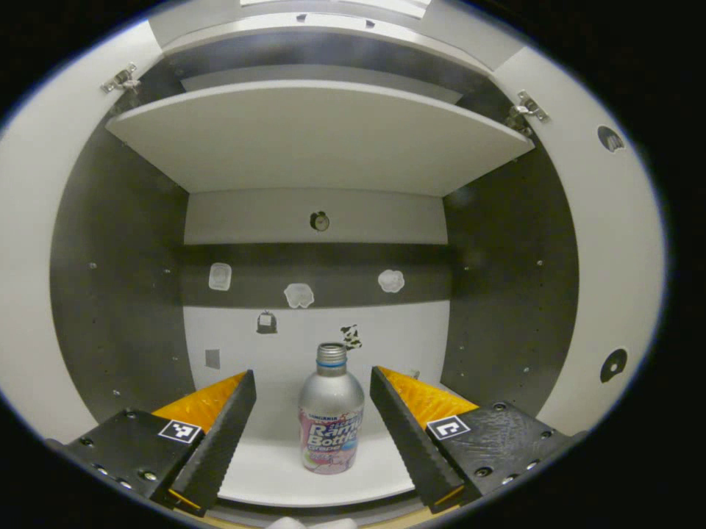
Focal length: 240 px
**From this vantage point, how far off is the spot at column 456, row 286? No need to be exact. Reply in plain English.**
It's about 0.41m away.

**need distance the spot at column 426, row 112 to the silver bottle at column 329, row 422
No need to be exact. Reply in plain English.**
My estimate is 0.34m.

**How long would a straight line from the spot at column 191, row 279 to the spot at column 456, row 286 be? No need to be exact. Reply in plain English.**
Roughly 0.45m in a straight line.

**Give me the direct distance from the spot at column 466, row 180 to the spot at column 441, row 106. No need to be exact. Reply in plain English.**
0.20m or so.

